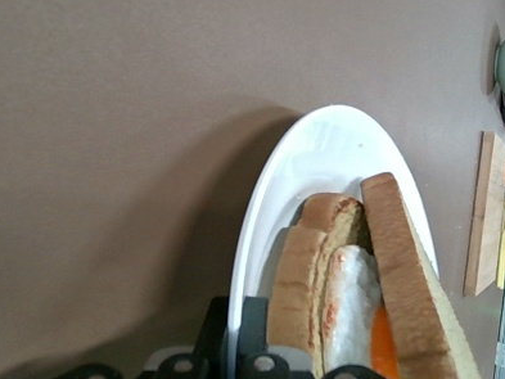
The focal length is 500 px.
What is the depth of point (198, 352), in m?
0.126
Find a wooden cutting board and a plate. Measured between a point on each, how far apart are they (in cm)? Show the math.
Wooden cutting board: pixel (490, 193), depth ≈ 74.3 cm
Plate: pixel (336, 145), depth ≈ 21.3 cm
Difference across the image ≈ 31.4 cm
Depth difference = 74.3 - 21.3 = 53.0 cm
Distance = √(difference across the image² + depth difference²) = √(31.4² + 53.0²) = 61.6 cm
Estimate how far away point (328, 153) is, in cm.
21.2
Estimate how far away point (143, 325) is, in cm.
15.5
